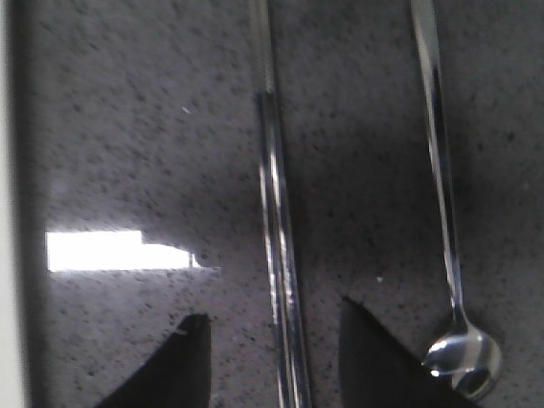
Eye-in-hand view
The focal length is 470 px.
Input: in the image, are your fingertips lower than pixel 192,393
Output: no
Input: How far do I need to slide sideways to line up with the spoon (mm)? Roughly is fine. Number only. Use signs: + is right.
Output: 83
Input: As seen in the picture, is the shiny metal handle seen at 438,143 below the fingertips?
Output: no
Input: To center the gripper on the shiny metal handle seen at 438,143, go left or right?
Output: right
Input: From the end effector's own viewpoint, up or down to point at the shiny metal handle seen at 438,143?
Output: up
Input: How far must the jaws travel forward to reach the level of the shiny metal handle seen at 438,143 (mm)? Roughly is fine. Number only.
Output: 94
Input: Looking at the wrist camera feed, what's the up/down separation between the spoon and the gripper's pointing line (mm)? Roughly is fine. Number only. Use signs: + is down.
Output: 60
